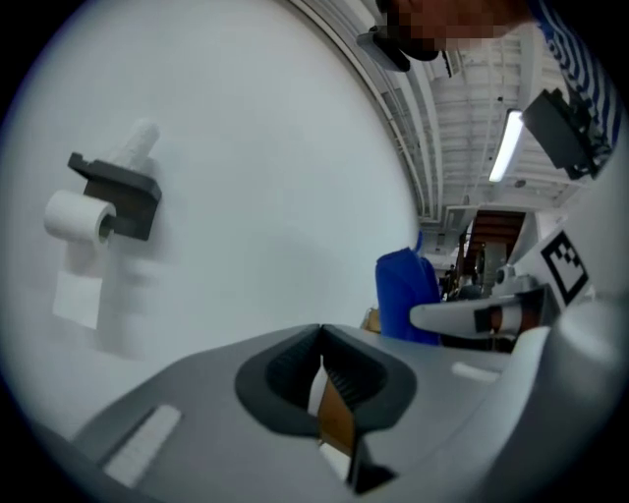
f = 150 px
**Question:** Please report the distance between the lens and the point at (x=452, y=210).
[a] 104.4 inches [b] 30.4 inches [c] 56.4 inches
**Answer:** [a] 104.4 inches

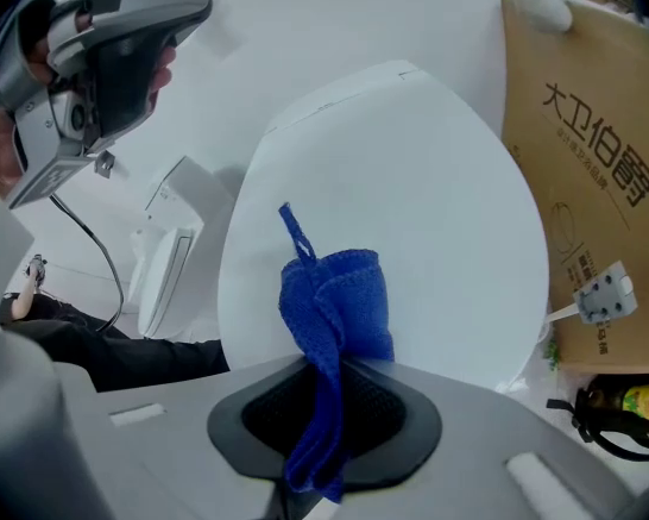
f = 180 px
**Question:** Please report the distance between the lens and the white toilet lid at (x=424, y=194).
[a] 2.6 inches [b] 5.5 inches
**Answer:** [b] 5.5 inches

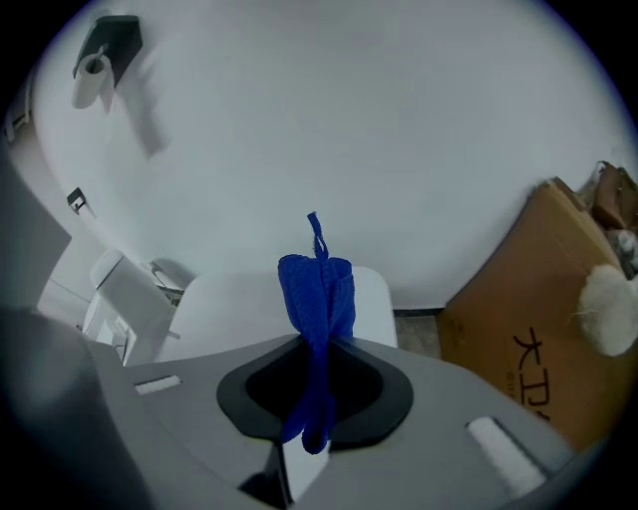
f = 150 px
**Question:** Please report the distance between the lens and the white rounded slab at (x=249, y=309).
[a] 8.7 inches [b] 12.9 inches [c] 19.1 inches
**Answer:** [a] 8.7 inches

